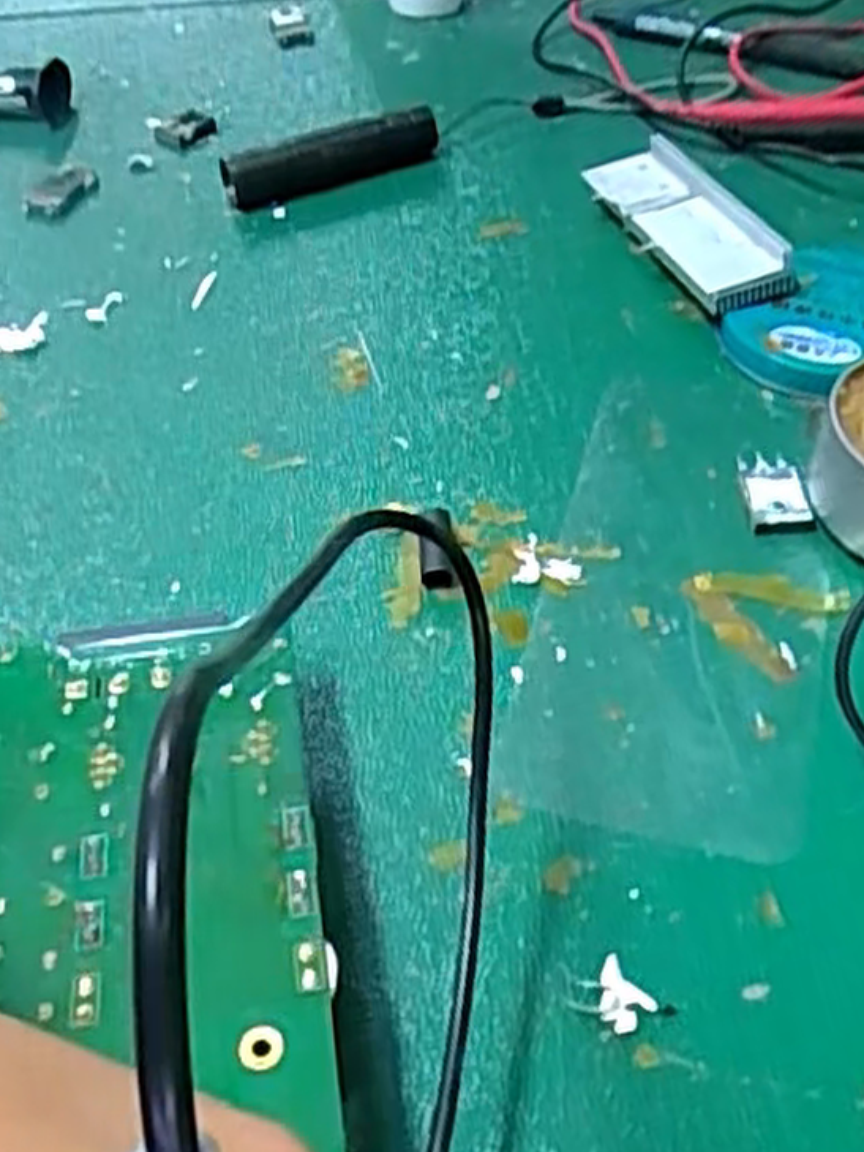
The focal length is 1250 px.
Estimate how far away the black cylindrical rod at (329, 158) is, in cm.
47.9
